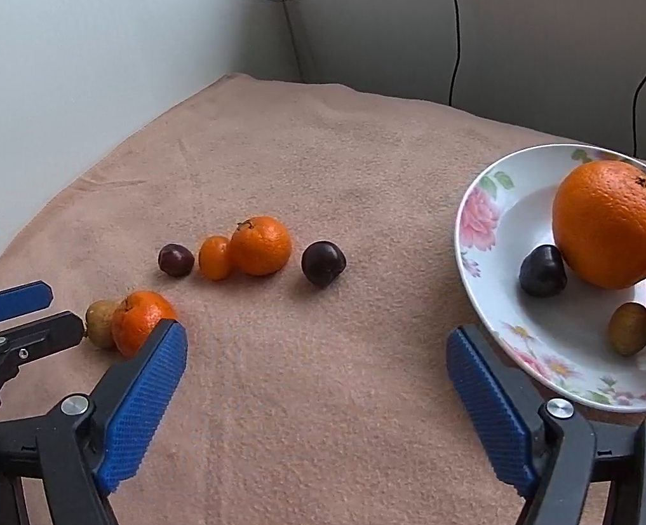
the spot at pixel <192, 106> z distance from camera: 42.5 centimetres
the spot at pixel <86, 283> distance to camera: 26.1 centimetres
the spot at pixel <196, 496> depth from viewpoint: 15.4 centimetres
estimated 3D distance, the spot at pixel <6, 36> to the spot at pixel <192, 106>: 24.3 centimetres
